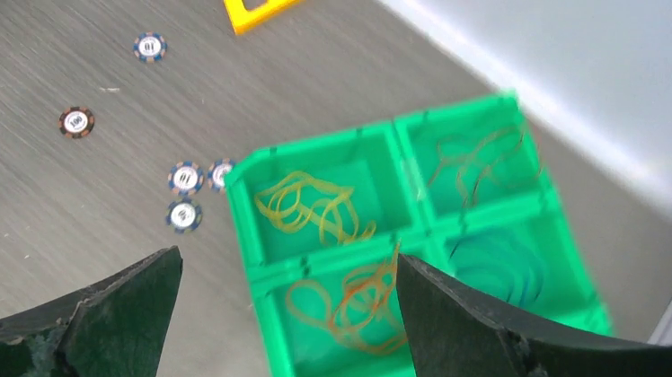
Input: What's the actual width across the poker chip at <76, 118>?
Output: Around 4.2 centimeters, I'd say.
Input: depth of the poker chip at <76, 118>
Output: Depth: 45.7 centimeters.
